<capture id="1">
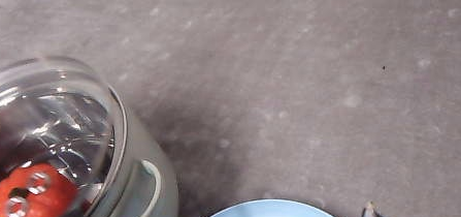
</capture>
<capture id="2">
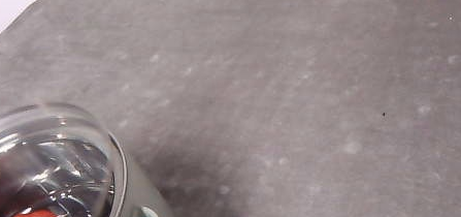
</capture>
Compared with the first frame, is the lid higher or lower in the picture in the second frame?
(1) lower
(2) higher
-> 1
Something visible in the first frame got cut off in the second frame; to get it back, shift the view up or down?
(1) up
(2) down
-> 2
